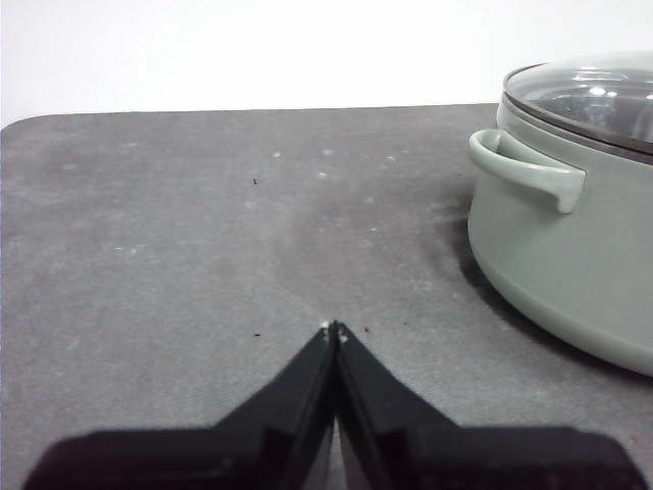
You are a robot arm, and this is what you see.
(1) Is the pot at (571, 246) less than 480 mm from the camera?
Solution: yes
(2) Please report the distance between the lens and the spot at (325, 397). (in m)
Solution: approximately 0.110 m
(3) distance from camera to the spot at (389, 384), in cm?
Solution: approximately 9.4 cm
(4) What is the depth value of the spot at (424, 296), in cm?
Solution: approximately 34.2 cm
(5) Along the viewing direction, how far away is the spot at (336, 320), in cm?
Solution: approximately 31.8 cm
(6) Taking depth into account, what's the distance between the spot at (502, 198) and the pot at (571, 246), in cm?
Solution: approximately 5.4 cm
